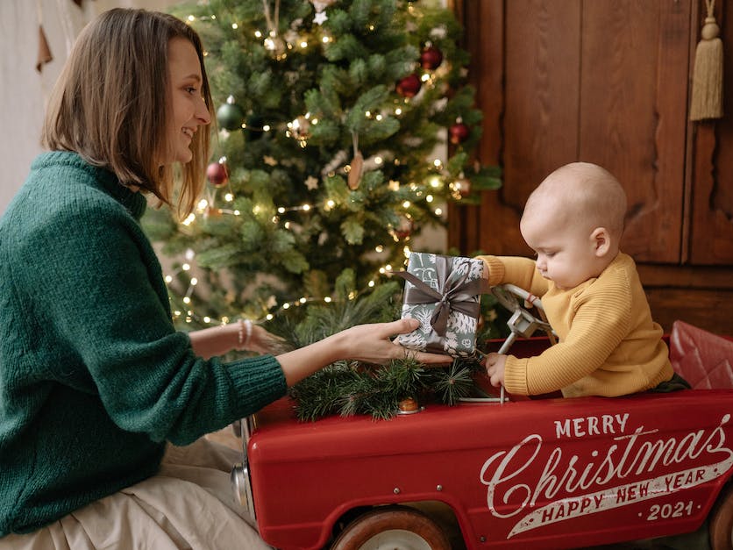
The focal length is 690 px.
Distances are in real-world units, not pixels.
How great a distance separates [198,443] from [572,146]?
163cm

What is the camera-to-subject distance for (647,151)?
2.28 m

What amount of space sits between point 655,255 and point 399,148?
97cm

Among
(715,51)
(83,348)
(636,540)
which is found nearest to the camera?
(83,348)

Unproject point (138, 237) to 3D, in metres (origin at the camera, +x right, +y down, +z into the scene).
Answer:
(-0.34, -0.06, 1.04)

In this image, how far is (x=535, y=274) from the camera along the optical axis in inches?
55.5

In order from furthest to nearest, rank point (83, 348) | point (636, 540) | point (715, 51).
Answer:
point (715, 51) > point (636, 540) > point (83, 348)

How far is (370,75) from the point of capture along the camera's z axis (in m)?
1.93

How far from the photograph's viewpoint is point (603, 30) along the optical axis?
2252mm

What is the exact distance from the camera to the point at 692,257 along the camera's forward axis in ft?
7.52

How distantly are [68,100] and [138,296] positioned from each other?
34 cm

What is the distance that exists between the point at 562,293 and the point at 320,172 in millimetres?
1073

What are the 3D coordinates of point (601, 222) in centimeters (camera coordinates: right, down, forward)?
(41, -9, 119)

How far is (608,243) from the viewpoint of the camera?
1190 mm

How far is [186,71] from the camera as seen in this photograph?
3.70ft

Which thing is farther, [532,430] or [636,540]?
[636,540]

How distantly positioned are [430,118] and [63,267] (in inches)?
57.7

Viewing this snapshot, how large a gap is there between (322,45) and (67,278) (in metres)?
1.33

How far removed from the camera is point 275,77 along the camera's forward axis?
1992 mm

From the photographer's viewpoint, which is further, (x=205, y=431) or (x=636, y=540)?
(x=636, y=540)

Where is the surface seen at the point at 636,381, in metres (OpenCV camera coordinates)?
(0.47, 0.18, 1.18)

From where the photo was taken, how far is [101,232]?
3.17 ft

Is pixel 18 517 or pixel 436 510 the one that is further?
pixel 436 510
